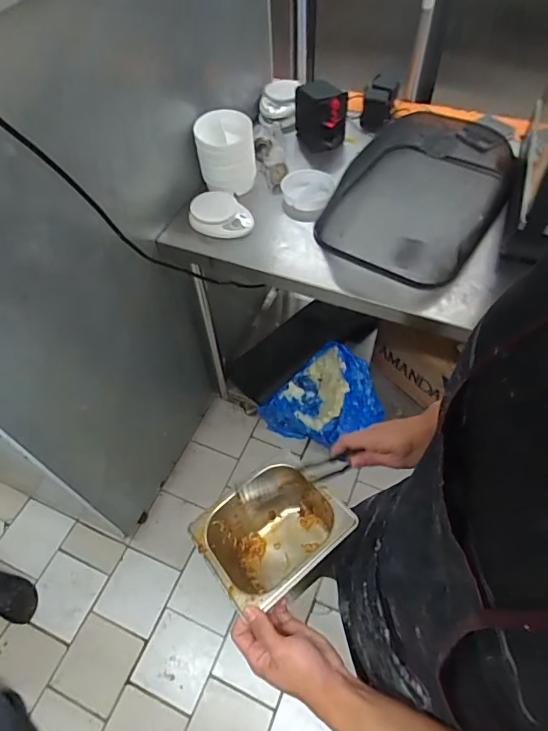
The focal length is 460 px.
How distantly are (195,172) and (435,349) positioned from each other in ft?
2.693

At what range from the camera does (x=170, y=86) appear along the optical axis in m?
1.008

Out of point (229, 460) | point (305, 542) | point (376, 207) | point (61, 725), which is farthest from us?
point (229, 460)

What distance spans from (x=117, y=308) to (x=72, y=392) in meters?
0.229

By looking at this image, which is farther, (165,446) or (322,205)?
(165,446)

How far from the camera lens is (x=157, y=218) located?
106.6 centimetres

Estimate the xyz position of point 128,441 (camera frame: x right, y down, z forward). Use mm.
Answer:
(-421, 220, 1319)

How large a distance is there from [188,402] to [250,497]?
0.986m

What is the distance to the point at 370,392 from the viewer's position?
4.702 feet

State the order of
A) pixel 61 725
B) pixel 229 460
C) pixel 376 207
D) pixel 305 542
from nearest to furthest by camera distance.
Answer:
pixel 305 542
pixel 376 207
pixel 61 725
pixel 229 460

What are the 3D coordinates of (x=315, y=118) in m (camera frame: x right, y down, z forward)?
(0.099, -0.585, 1.084)

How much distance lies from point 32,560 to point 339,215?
1.376 metres

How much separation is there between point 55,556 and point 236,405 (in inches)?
28.87

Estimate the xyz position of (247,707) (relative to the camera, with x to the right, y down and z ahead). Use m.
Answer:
(-0.070, 0.894, 1.184)

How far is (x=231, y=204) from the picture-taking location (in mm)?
1021

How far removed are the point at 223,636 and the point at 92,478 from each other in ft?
1.887

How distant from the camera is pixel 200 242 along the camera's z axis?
39.85 inches

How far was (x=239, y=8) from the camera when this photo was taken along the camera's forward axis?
1.117 m

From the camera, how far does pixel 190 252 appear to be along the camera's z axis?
38.88 inches

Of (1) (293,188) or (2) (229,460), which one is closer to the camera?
(1) (293,188)

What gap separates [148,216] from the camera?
105.1cm

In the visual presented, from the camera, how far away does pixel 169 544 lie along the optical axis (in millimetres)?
1423

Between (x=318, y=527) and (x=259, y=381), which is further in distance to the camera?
(x=259, y=381)
